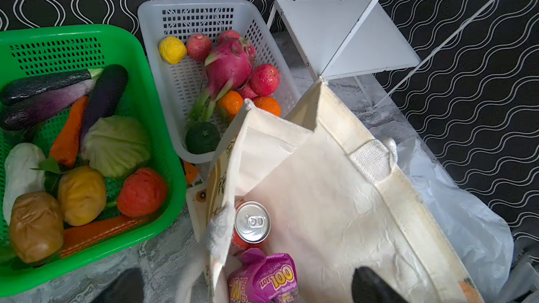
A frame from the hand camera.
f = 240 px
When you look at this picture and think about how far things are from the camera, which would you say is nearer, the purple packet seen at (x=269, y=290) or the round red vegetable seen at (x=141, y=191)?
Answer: The purple packet
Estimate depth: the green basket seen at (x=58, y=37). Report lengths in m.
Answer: 0.423 metres
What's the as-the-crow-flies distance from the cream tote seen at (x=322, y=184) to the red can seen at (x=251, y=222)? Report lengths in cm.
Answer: 11.3 centimetres
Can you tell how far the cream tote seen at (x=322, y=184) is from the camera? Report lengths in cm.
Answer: 30.3 centimetres
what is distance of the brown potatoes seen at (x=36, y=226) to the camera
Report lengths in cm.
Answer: 30.2 centimetres
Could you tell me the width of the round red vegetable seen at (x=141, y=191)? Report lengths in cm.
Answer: 6.1 centimetres
